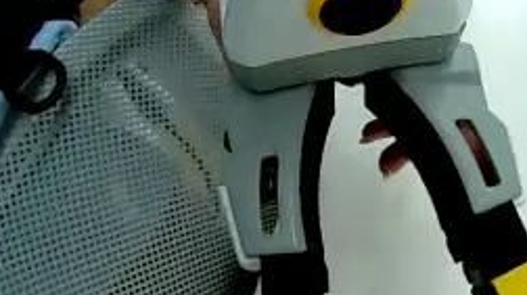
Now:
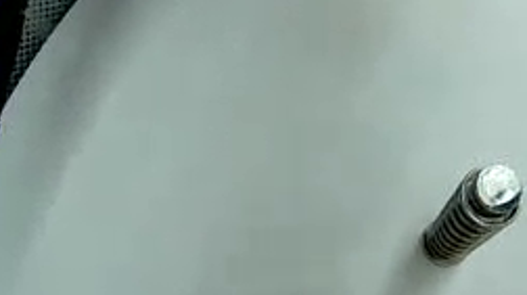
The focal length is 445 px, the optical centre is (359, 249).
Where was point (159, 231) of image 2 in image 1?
out of view
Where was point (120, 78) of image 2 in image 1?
[389, 224]
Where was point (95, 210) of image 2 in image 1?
out of view
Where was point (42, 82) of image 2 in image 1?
hidden
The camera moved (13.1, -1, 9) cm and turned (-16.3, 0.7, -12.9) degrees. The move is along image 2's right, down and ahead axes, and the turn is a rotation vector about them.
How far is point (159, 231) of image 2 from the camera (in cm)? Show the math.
Match in image 1: out of view, so can't triangulate
Depth ≈ 15.1 cm
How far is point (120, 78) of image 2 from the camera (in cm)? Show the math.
Match in image 1: (389, 224)
Lens distortion: too large to triangulate
Depth ≈ 16.4 cm
